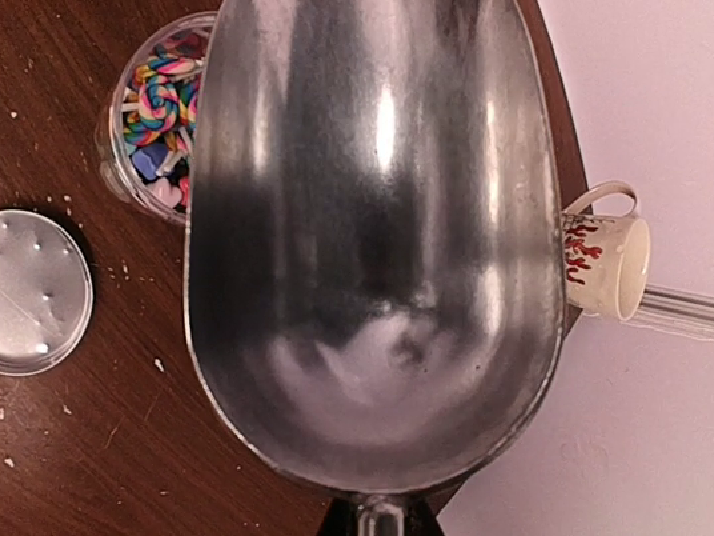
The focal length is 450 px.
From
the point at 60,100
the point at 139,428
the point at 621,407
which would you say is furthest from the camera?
the point at 621,407

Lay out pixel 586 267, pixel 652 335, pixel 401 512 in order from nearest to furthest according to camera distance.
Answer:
1. pixel 401 512
2. pixel 586 267
3. pixel 652 335

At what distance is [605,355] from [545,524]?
0.28m

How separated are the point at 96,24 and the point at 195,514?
32.0 centimetres

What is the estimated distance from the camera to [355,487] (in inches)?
3.02

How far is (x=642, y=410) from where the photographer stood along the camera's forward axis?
0.50 meters

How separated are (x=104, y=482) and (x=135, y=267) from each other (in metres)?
0.14

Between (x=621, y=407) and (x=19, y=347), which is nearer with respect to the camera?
(x=19, y=347)

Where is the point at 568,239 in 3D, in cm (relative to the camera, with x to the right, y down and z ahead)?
(18.4, -2.5, 36.4)

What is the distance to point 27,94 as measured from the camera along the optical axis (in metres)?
0.18

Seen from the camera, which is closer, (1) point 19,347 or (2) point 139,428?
(1) point 19,347

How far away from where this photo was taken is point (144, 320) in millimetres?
243

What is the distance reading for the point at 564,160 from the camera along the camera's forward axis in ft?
1.66

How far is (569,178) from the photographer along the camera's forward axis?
52.0 cm

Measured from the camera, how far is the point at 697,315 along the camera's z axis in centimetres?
54.6

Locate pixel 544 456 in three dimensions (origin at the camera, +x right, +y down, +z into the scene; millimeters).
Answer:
(244, 248, 523)

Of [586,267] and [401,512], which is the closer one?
[401,512]

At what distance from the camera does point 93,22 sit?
192 mm

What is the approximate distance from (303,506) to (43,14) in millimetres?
389

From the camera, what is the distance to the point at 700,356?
509 mm

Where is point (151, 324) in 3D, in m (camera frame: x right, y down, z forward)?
(-0.121, 0.033, 0.245)

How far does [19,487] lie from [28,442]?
0.113 feet

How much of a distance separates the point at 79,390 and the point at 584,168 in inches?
23.87
